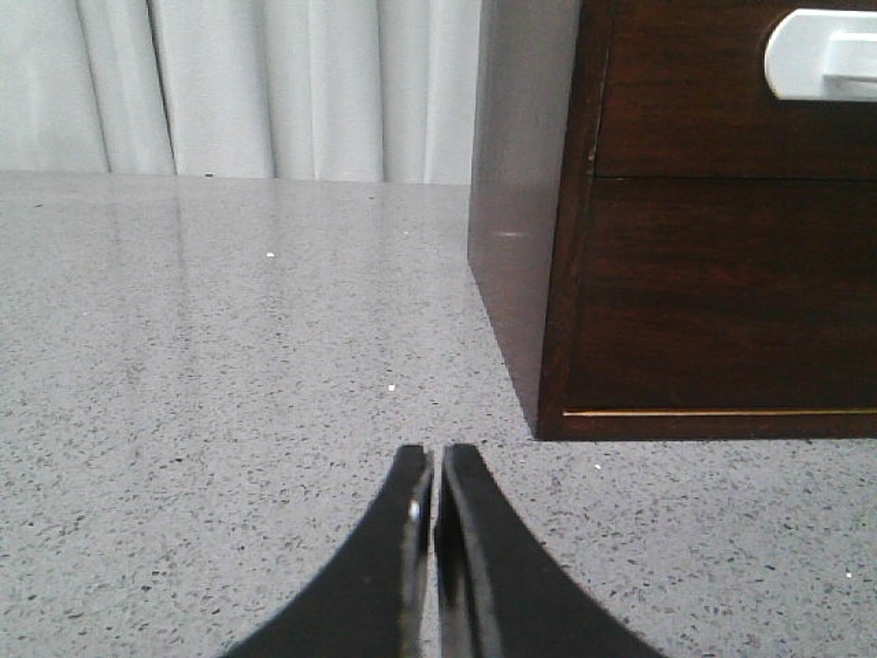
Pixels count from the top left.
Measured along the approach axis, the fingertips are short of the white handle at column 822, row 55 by 14.8 cm.
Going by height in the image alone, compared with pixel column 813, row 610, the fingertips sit higher.
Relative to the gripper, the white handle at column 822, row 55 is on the right.
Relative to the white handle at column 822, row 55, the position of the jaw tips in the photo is lower.
